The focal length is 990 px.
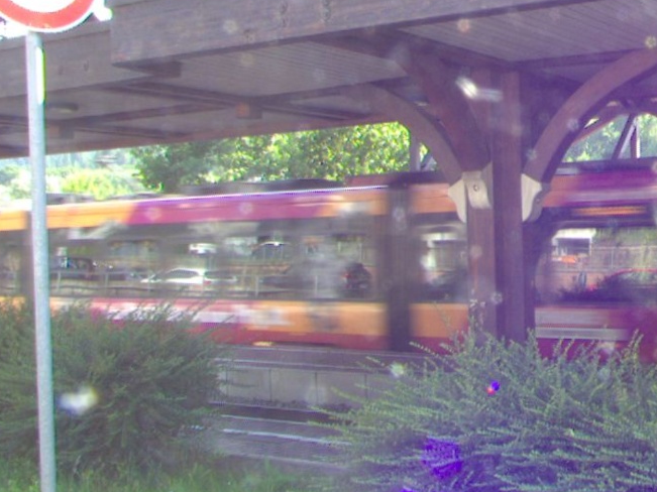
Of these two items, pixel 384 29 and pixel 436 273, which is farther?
pixel 436 273

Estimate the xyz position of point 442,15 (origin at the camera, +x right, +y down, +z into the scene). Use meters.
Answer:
(0.58, -1.14, 5.11)

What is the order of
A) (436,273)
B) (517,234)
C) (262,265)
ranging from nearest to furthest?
(517,234), (436,273), (262,265)

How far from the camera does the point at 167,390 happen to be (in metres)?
6.53

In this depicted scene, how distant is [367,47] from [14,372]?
285 cm

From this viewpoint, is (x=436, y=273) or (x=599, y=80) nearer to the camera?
(x=599, y=80)

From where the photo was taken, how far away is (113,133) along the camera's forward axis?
36.4ft

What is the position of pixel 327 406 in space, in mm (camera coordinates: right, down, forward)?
(21, 2345, 15427)

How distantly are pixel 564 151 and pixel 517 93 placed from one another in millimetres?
541

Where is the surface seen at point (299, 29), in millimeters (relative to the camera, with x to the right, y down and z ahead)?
(-141, -1176, 5809)

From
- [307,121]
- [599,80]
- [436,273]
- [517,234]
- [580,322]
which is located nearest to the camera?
[517,234]

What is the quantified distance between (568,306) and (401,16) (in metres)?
11.1

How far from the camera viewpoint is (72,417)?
6211mm

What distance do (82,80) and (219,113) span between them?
2.24 m

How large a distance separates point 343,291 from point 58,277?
9063 millimetres

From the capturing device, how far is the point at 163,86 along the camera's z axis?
798cm

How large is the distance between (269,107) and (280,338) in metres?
11.8

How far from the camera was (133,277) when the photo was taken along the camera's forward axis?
88.7 ft

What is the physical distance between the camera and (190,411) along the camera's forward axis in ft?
22.0

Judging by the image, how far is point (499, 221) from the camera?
23.3 feet

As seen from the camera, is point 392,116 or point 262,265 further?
point 262,265

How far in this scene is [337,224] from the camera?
1911 cm

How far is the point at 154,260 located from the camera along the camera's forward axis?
2687 cm
